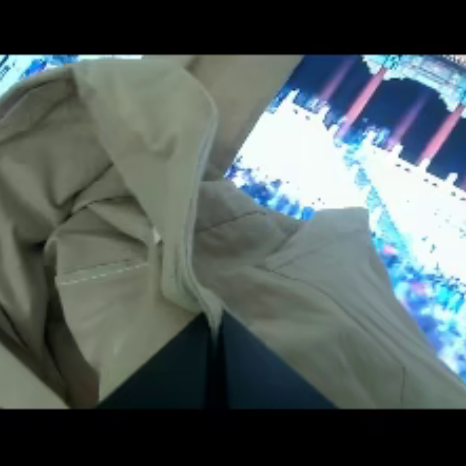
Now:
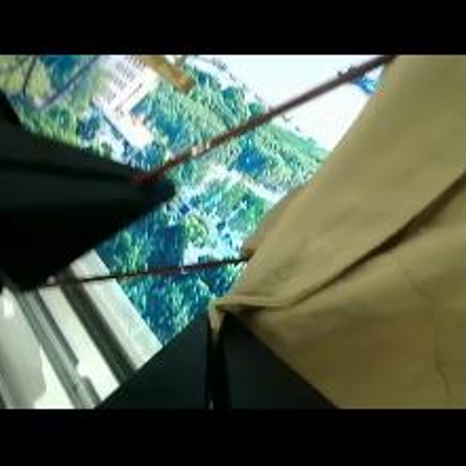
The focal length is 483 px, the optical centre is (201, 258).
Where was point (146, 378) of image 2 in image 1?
on the gripper
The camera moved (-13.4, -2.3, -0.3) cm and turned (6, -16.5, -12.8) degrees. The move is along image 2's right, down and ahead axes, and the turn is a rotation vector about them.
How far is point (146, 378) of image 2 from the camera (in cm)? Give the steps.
In image 1: it moves with the camera, so can't triangulate
Estimated depth ≈ 13.4 cm
